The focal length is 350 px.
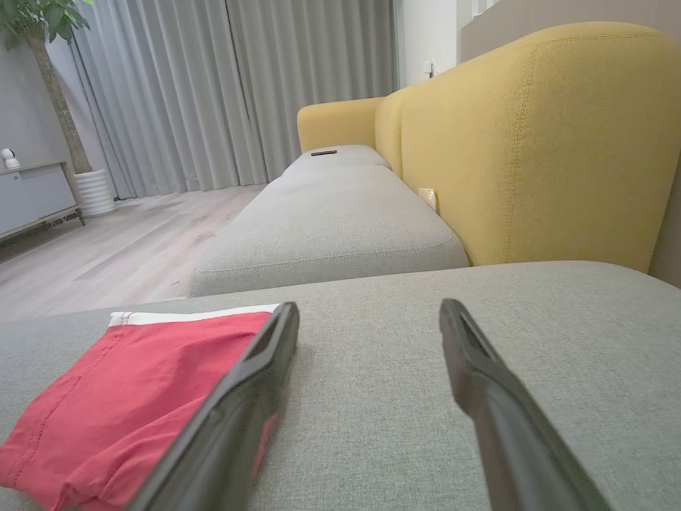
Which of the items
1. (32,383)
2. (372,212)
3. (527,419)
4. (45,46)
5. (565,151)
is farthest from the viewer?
(45,46)

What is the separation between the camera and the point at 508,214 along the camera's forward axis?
58.7cm

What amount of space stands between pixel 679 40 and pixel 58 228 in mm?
3644

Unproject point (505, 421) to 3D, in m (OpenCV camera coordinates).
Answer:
(0.032, 0.033, 0.064)

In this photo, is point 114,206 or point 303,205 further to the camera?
point 114,206

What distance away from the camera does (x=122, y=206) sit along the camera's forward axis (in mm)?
3523

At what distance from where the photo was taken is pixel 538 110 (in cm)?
51.9

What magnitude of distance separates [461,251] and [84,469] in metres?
0.647

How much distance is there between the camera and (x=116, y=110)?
3.645 metres

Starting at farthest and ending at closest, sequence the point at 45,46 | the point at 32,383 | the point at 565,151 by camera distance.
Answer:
the point at 45,46, the point at 565,151, the point at 32,383

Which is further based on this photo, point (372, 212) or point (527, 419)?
point (372, 212)

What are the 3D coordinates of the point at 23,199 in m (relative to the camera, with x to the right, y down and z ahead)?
(-2.032, -0.355, 2.342)

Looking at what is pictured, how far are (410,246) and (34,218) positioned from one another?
9.122 ft

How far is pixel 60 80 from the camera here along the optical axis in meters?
3.224

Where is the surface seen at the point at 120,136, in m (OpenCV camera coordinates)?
(-2.206, -1.191, 3.733)

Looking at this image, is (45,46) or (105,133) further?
(105,133)

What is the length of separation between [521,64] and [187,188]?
3.885m

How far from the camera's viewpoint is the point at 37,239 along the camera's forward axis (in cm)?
263.7

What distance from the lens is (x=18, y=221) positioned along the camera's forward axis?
2.288 metres

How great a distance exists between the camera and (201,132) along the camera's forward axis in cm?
370.1

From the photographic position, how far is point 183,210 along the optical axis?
2998 millimetres

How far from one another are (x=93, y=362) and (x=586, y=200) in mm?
674

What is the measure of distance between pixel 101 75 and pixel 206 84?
3.265 ft
